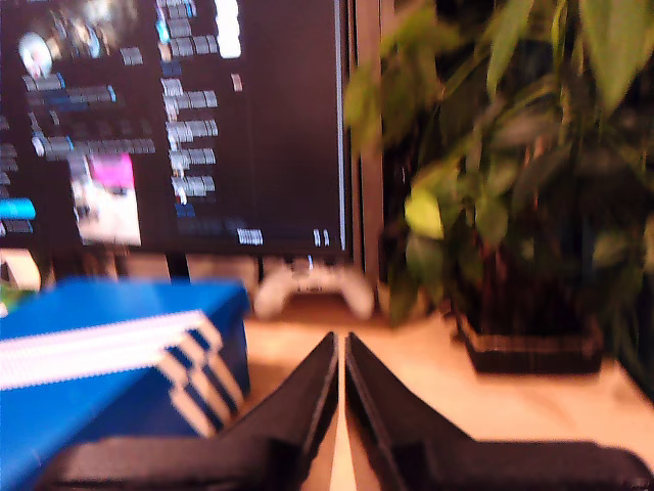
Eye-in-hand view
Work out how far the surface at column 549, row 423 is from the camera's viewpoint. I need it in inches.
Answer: 15.6
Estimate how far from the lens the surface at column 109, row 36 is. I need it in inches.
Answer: 19.2
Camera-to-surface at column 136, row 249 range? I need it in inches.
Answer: 21.3
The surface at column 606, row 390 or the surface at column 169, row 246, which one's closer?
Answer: surface at column 606, row 390
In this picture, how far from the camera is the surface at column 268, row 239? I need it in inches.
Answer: 19.5
